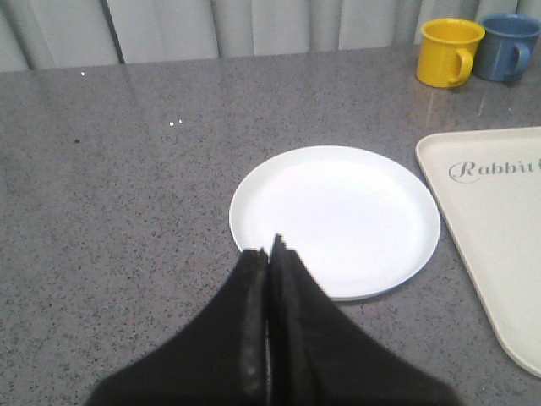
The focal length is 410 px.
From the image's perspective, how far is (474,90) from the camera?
551 millimetres

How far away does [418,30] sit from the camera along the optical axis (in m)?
0.67

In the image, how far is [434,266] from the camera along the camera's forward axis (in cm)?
34.9

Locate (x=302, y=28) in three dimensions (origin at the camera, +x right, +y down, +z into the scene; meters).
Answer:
(0.048, -0.243, 0.650)

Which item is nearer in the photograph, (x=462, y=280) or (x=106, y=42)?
(x=462, y=280)

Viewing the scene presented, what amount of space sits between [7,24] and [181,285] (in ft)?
1.79

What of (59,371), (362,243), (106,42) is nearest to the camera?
(59,371)

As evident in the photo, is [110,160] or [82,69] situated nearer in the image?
[110,160]

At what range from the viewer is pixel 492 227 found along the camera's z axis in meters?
0.37

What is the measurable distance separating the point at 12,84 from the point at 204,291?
1.723 feet

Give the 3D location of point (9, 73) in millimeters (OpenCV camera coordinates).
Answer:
(-426, -181, 681)

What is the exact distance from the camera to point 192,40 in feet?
2.15

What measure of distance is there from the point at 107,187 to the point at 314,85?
31.2cm

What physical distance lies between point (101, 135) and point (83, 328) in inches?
10.82

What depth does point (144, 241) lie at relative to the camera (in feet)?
1.28

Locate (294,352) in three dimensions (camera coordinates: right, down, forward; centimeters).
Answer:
(0.4, 3.0, 7.3)

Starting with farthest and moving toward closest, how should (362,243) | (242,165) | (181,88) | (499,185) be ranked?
(181,88)
(242,165)
(499,185)
(362,243)

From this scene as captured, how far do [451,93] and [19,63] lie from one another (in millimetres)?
658

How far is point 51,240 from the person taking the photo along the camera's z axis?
15.67 inches

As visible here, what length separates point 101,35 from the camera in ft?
2.12

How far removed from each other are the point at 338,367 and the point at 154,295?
30.7 centimetres

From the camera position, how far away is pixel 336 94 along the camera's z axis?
0.57 meters

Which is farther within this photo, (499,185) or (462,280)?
(499,185)
